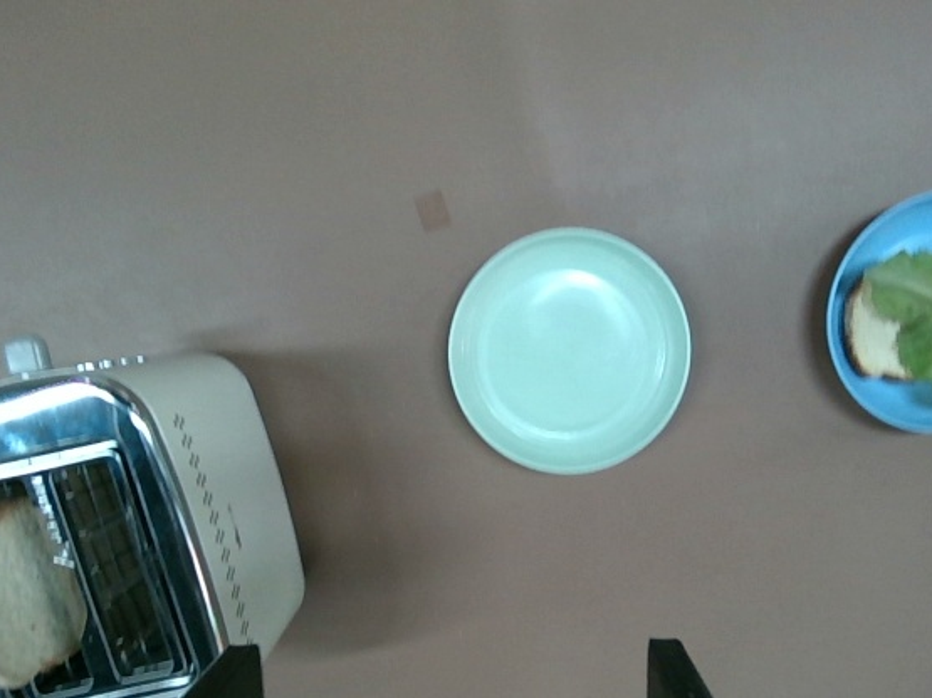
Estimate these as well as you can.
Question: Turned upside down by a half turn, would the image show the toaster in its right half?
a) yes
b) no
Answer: a

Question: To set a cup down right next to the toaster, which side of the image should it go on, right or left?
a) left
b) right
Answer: a

